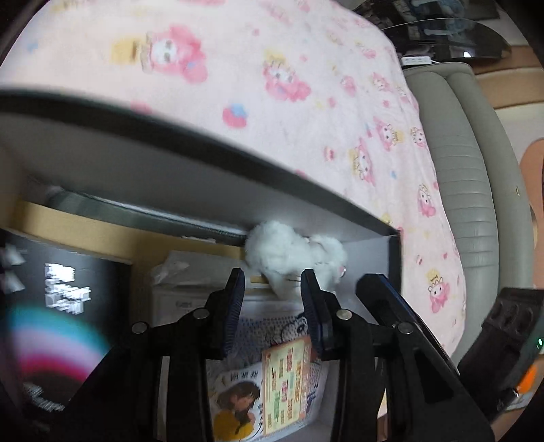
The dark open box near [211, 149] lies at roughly 64 millimetres from the camera.
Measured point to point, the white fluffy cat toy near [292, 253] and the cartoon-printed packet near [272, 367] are 92 millimetres apart.
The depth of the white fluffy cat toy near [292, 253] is 146 millimetres.
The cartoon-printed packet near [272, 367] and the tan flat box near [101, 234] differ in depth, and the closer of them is the tan flat box.
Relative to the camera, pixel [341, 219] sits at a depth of 129 millimetres.
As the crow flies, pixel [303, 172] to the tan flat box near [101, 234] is 204 millimetres.
